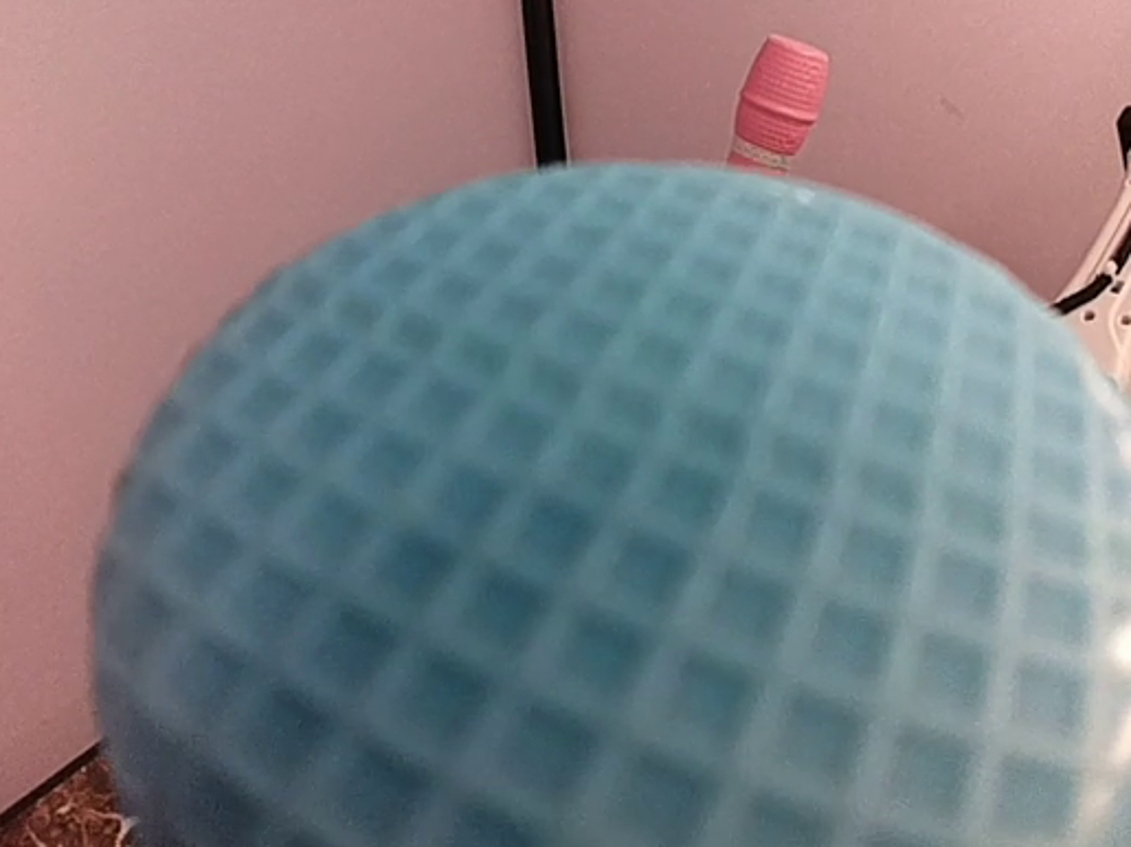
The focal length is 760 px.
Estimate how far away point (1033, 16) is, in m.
0.636
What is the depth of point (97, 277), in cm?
49.0
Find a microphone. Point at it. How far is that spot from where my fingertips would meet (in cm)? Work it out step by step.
Where the fingertips would meet: at (621, 735), depth ≈ 9.2 cm
Microphone: at (780, 102), depth ≈ 38.4 cm
Ahead = object depth - fingertip depth = 38.4 - 9.2 = 29.2 cm
Right of the fingertips ≈ 9.2 cm
Down from the fingertips ≈ -17.9 cm
Straight-line distance = √(ahead² + right² + down²) = √(29.2² + 9.2² + (-17.9)²) = 35.5 cm
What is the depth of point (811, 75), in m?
0.377
